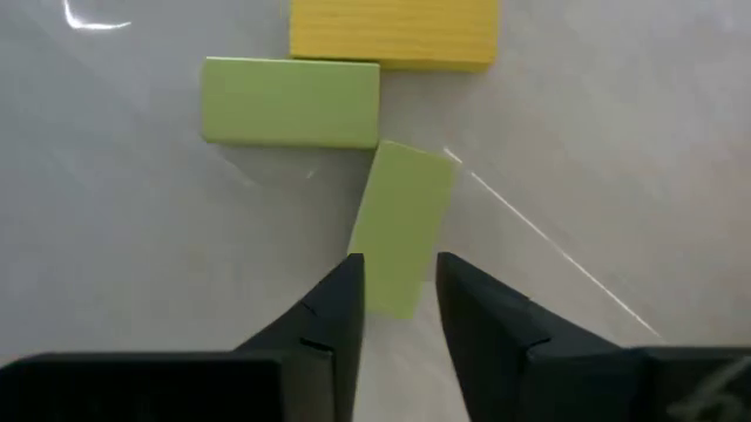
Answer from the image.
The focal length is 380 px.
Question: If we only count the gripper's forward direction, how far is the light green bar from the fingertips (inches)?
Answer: 1.0 in

